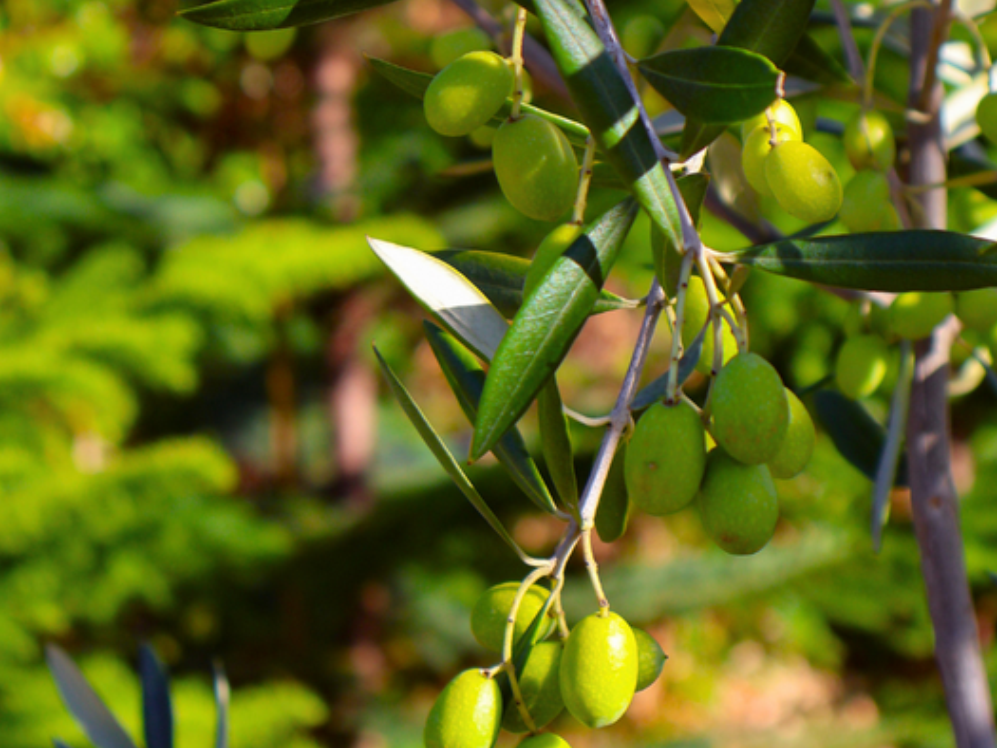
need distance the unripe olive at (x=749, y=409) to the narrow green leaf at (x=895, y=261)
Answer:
Roughly 5.1 centimeters
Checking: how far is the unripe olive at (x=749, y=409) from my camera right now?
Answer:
Roughly 34.2 centimeters
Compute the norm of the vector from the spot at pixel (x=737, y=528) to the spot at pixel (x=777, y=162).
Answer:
Roughly 6.8 centimeters
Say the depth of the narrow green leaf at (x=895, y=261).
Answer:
Roughly 37.4 centimeters
